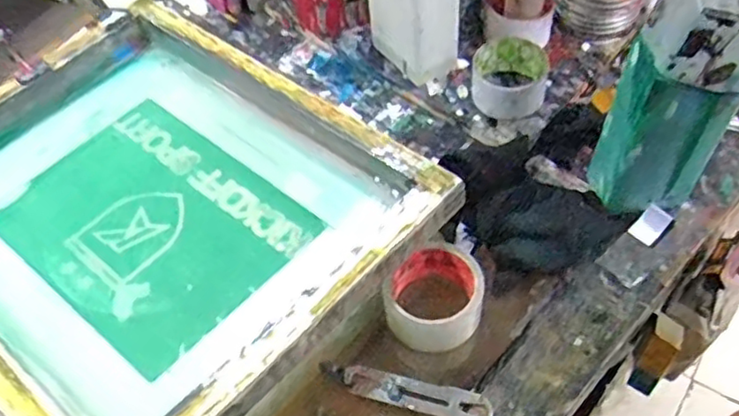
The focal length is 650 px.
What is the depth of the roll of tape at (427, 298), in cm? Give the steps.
Endpoints: (433, 243), (433, 353)
Real size ≈ 10.4 cm
Size in the image = 353 − 243 = 110 px
Depth = focal length × real size ÷ size in the image = 650 × 10.4 ÷ 110 = 61.5 cm
